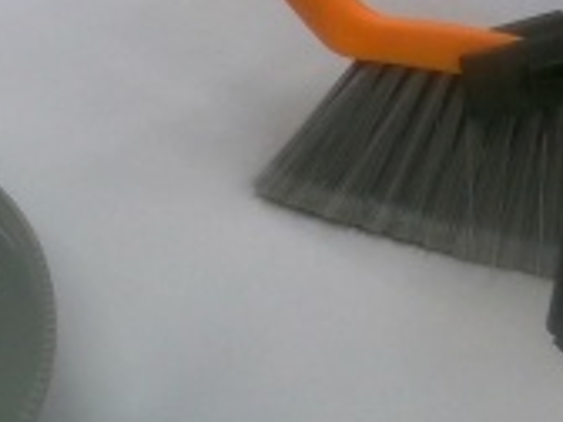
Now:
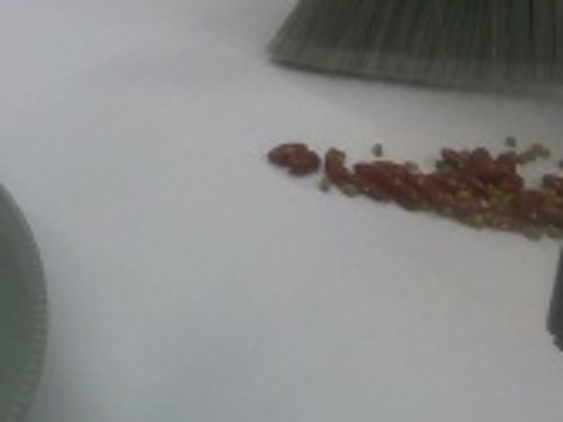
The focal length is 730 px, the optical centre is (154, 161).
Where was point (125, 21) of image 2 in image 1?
[130, 36]
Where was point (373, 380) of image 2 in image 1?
[373, 389]
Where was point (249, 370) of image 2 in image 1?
[252, 379]
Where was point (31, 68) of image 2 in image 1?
[38, 83]
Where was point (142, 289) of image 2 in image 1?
[147, 300]
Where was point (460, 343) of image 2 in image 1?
[459, 353]
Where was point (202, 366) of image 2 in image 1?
[206, 376]
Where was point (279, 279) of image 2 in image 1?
[281, 291]
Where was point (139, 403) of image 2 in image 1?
[144, 412]
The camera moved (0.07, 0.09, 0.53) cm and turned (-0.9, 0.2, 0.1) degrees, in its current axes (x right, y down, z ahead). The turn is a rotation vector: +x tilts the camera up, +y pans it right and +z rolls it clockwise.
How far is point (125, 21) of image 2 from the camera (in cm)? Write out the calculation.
Same point in image 1: (130, 36)
Lens distortion: small
Corrected for the turn = (130, 36) rotated by (0.9, -0.2, -0.1) degrees = (127, 24)
Parallax in y = 24 - 21 = 3 px, too small to triangulate
Depth by eye: about 35.9 cm
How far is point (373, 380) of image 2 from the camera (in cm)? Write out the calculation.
Same point in image 1: (373, 389)
Lens distortion: small
Corrected for the turn = (373, 389) rotated by (0.9, -0.2, -0.1) degrees = (370, 376)
Parallax in y = 376 - 380 = -4 px, too small to triangulate
Depth by eye: about 20.7 cm
